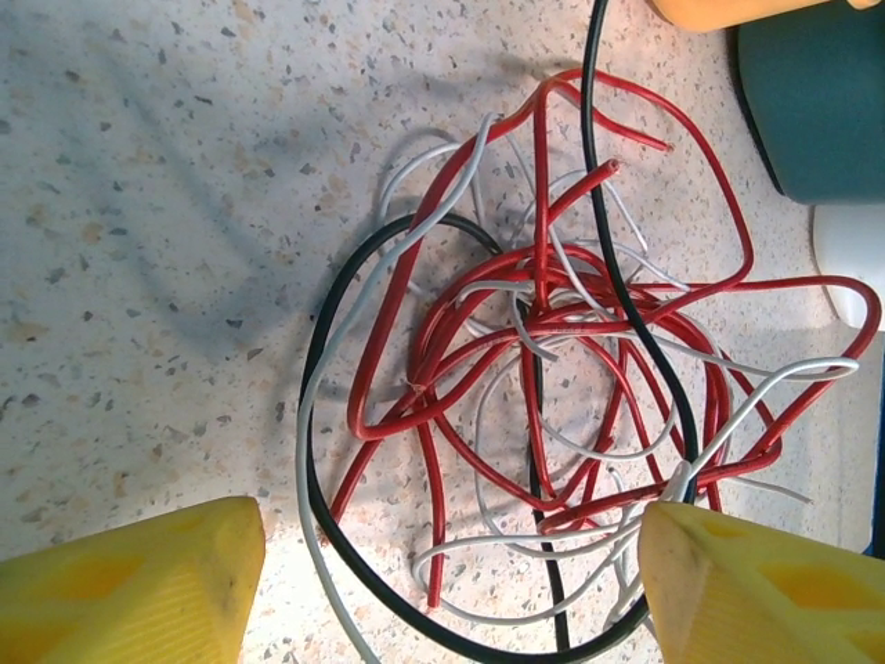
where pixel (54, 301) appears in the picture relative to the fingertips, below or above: Above
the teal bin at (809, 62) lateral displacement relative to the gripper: Right 15 centimeters
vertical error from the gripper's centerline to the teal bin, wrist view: Up 7 centimeters
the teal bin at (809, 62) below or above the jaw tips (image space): Above
